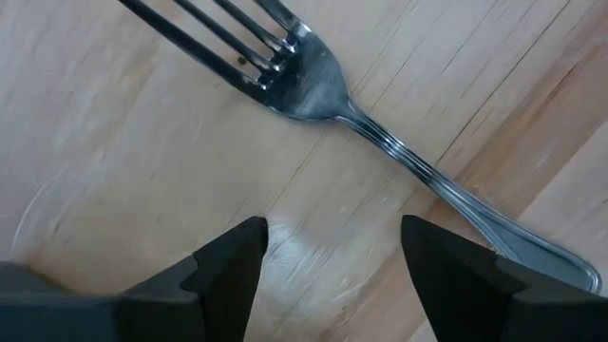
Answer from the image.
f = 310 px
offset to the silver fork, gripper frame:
Left by 1cm, up by 5cm, back by 0cm
